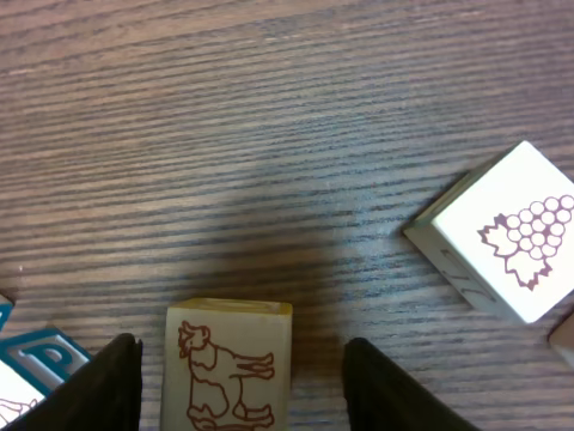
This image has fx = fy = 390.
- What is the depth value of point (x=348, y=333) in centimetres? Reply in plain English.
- Measured from the camera, point (x=348, y=333) is 11.9 cm away.
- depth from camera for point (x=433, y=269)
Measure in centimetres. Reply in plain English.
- Point (x=433, y=269) lies at roughly 12.1 cm from the camera.
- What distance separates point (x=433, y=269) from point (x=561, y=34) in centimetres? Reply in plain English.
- From point (x=433, y=269) to point (x=561, y=34) it is 8.5 cm.
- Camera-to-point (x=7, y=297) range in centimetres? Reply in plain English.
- The scene depth at point (x=7, y=297) is 12.3 cm.
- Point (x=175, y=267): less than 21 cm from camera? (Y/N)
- Y
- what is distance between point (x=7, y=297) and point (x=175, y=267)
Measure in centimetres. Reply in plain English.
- The distance separating point (x=7, y=297) and point (x=175, y=267) is roughly 6.0 cm.
